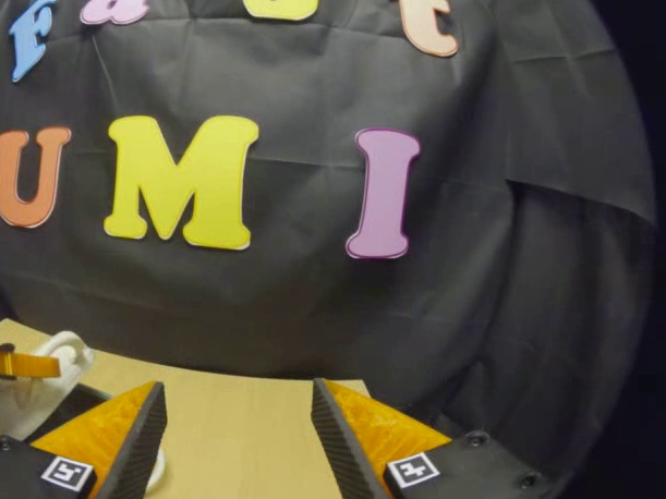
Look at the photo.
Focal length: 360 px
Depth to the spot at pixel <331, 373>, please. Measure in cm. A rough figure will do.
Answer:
83 cm
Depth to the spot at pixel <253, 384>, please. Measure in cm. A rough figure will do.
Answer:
76 cm
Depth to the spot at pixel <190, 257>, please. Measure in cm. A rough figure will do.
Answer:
68 cm
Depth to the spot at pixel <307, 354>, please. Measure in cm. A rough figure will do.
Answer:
80 cm
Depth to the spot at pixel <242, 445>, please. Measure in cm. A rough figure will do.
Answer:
54 cm
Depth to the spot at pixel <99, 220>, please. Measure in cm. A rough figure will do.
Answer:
64 cm
